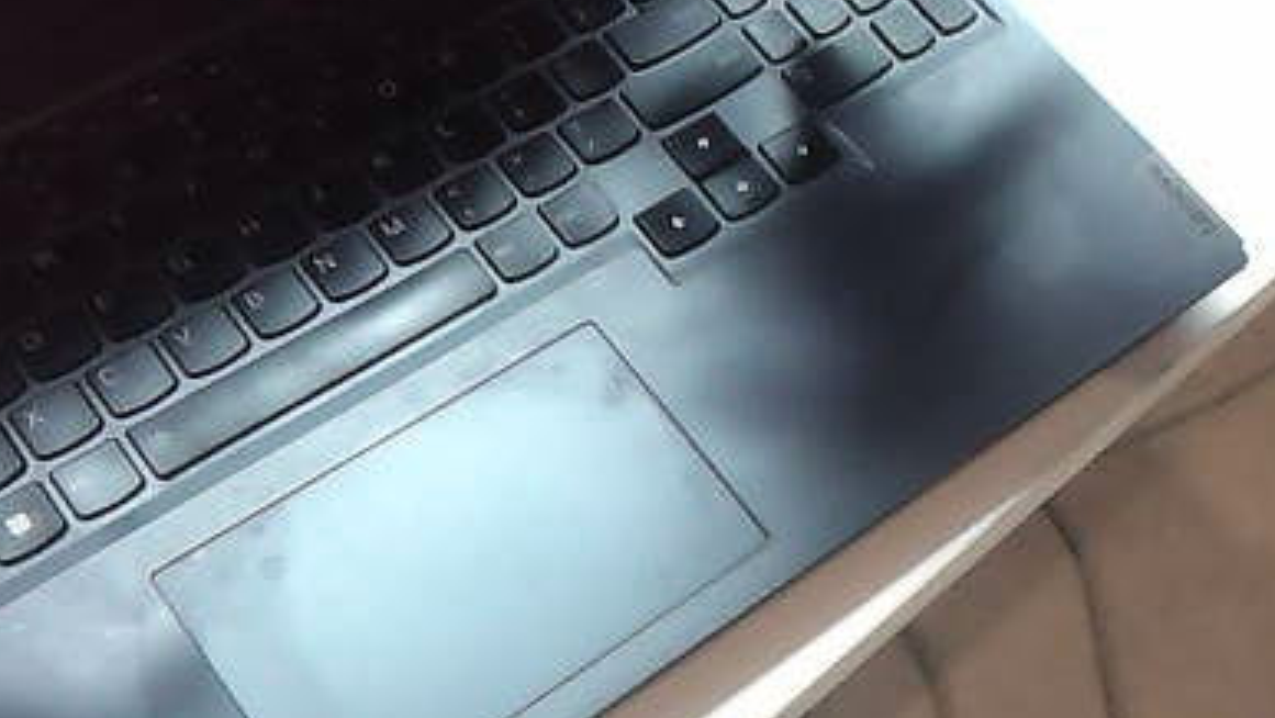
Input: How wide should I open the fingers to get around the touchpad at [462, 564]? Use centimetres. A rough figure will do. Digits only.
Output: 7
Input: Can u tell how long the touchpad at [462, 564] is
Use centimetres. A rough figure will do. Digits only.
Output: 12
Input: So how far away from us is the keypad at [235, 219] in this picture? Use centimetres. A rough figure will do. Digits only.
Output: 38
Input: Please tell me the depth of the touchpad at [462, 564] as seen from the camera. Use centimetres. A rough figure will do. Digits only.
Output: 35
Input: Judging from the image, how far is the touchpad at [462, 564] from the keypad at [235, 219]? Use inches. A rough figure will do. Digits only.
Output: 4
